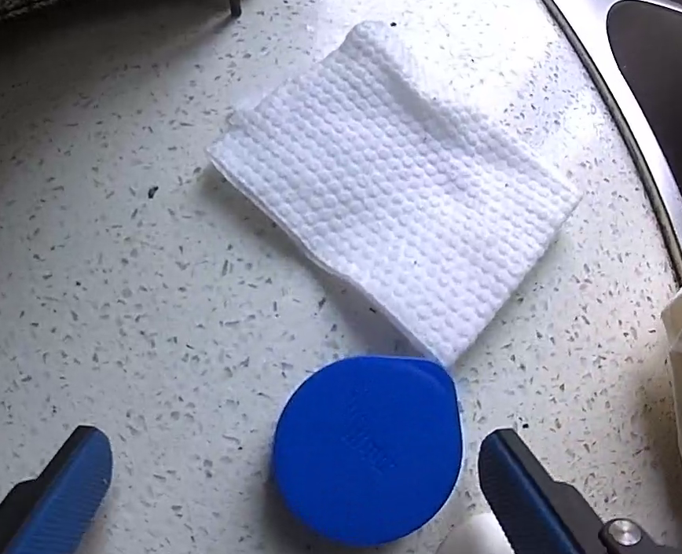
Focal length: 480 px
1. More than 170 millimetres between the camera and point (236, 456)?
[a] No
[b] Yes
a
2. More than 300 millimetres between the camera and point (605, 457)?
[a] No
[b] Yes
a
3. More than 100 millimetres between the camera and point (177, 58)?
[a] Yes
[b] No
a
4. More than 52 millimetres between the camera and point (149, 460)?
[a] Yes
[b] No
a
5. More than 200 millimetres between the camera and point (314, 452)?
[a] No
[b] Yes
a
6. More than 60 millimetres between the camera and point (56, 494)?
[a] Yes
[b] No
a
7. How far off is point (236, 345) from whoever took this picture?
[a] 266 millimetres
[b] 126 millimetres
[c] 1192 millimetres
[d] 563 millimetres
b
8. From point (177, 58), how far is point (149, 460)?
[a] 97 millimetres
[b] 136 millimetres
b
